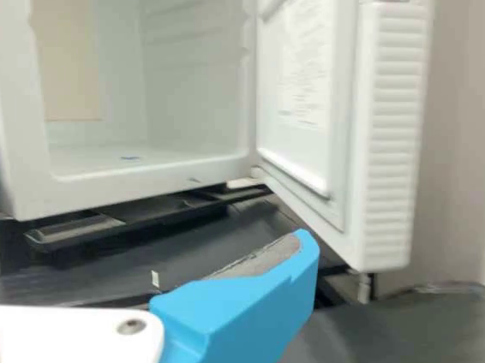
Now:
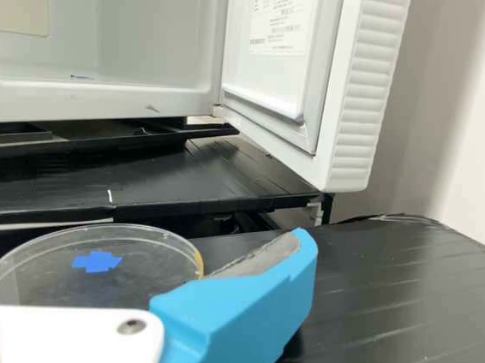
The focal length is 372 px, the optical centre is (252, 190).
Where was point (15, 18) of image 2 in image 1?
[74, 108]
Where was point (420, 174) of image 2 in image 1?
[467, 235]
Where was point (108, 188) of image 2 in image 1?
[154, 270]
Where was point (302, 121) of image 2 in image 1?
[330, 198]
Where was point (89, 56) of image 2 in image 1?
[138, 132]
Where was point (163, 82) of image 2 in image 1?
[204, 150]
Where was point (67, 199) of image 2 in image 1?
[116, 285]
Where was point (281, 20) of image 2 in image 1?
[303, 98]
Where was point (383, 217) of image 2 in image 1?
[433, 289]
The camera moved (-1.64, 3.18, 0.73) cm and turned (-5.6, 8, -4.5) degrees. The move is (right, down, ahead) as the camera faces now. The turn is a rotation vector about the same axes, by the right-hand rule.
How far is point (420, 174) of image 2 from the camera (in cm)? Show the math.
Same point in image 1: (467, 235)
Lens distortion: small
Corrected for the turn = (467, 235) rotated by (5.6, -8, 4.5) degrees = (399, 210)
Shift in y = 210 − 174 = 36 px
Pixels from centre = 210 − 190 = 20 px
Depth = (focal length × move down − pixels from centre × move ahead) / shift = (372 × 3.18 − 20 × 0.73) / 36 = (1182.96 − 14.6) / 36 = 1168.36 / 36 = 32.5 cm
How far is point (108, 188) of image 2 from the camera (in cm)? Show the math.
Same point in image 1: (154, 270)
Lens distortion: small
Corrected for the turn = (154, 270) rotated by (5.6, -8, 4.5) degrees = (93, 225)
Shift in y = 225 − 188 = 37 px
Pixels from centre = 225 − 190 = 35 px
Depth = (focal length × move down − pixels from centre × move ahead) / shift = (372 × 3.18 − 35 × 0.73) / 37 = (1182.96 − 25.55) / 37 = 1157.41 / 37 = 31.3 cm
